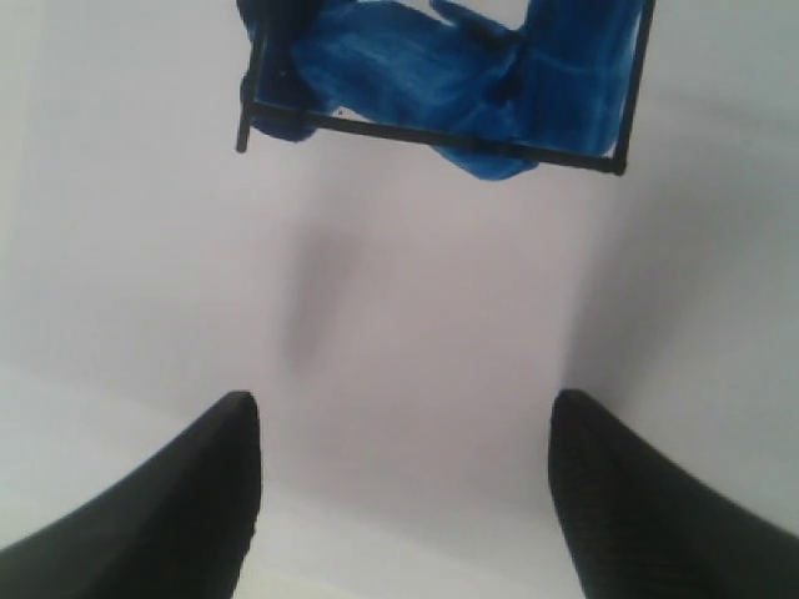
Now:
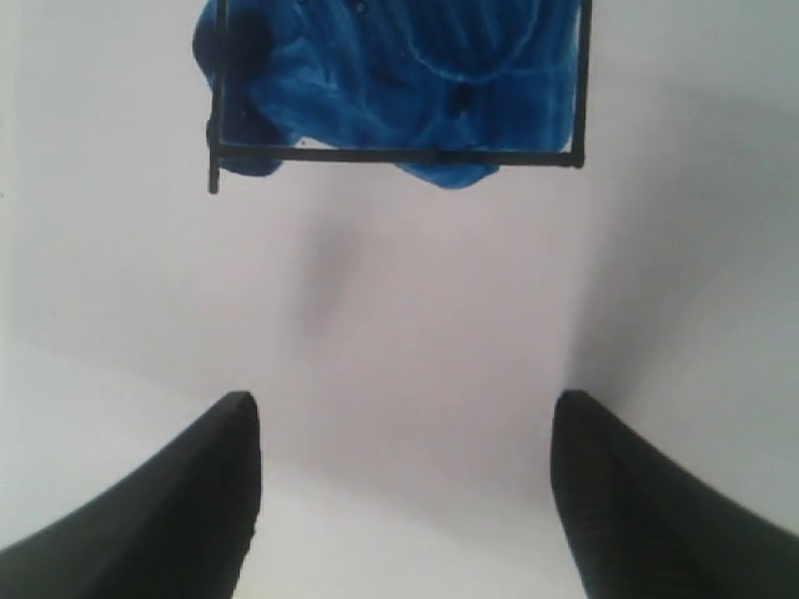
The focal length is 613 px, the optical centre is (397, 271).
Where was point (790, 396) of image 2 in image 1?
[749, 390]
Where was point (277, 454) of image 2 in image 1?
hidden
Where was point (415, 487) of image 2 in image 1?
[371, 489]
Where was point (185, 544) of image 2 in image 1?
on the gripper
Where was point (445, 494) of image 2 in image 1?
[402, 496]
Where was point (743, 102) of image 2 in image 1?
[700, 92]
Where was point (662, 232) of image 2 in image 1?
[620, 225]
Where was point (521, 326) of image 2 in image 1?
[479, 322]
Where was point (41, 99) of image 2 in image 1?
out of view
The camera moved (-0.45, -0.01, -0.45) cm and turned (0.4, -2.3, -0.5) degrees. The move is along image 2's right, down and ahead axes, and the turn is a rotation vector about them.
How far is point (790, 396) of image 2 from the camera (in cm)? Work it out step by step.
Match in image 1: (749, 390)
Lens distortion: small
Corrected for the turn = (749, 390) rotated by (-0.4, 2.3, 0.5) degrees = (782, 401)
Disparity in x = 782 - 790 = -8 px, too small to triangulate
Depth by eye ≈ 12.1 cm
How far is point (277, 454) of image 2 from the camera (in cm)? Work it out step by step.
Match in image 1: hidden, so can't triangulate
Depth by eye ≈ 14.4 cm
